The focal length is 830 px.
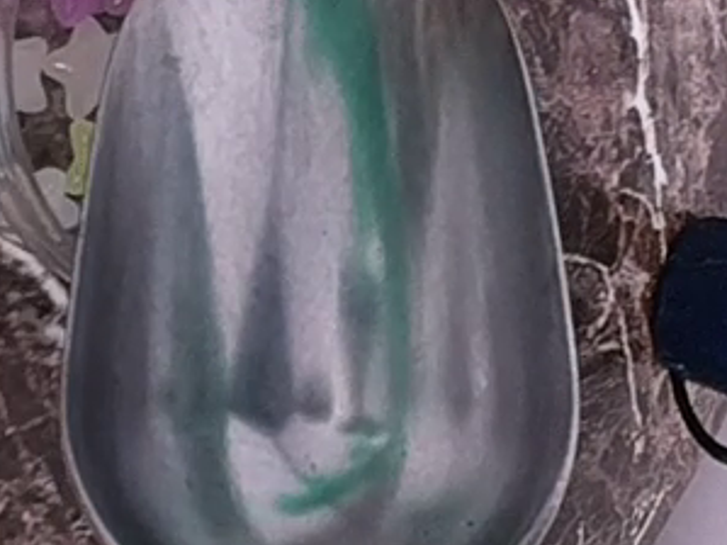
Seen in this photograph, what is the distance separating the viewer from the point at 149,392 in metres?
0.088

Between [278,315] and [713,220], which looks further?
[713,220]

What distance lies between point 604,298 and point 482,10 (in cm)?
26.7

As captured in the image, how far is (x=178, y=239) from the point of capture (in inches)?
3.61

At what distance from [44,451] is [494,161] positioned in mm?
135

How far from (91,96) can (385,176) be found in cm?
10.1

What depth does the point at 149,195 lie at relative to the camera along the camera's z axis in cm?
9.4

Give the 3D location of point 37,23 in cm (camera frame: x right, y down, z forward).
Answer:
(-6.7, -5.2, 15.8)

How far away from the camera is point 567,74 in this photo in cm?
29.4

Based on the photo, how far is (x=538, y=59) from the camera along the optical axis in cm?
28.0

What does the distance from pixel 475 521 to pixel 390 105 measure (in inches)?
1.91

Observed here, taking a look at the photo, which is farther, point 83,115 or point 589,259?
point 589,259

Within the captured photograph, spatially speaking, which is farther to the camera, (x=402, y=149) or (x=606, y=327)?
(x=606, y=327)

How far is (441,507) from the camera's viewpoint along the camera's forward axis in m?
0.090

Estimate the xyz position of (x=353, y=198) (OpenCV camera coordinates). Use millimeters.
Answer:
(-1, -8, 93)

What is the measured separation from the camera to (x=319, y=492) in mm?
88

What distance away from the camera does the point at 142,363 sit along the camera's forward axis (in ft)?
0.292

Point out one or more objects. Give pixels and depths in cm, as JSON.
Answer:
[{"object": "scoop", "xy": [322, 302], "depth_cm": 9.1}]
